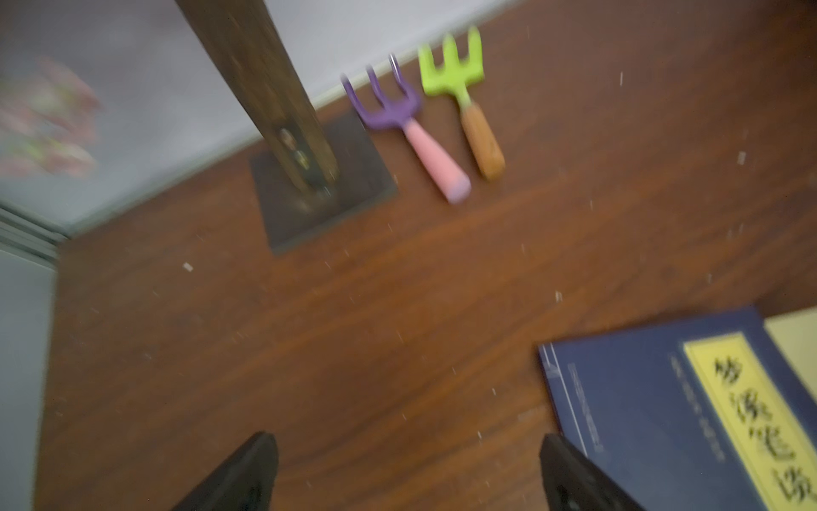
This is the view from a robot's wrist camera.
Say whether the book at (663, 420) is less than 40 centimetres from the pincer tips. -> yes
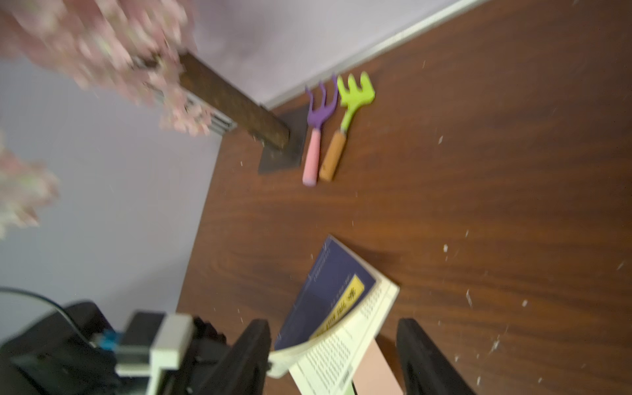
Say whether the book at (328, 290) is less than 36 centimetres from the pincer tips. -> yes
